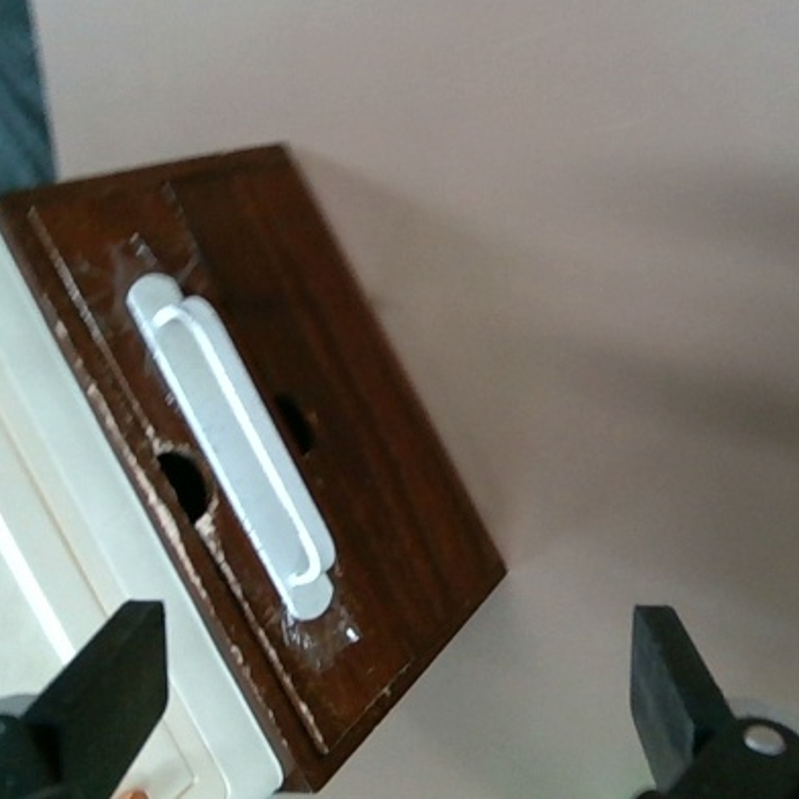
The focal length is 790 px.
- the handle located at x=194, y=351 how wide
(A) 3.0 in
(B) 1.5 in
- (B) 1.5 in
- Length of the handle located at x=194, y=351?
(A) 8.2 in
(B) 13.3 in
- (A) 8.2 in
- The handle located at x=194, y=351 — depth?
(A) 16.9 in
(B) 33.6 in
(C) 8.5 in
- (A) 16.9 in
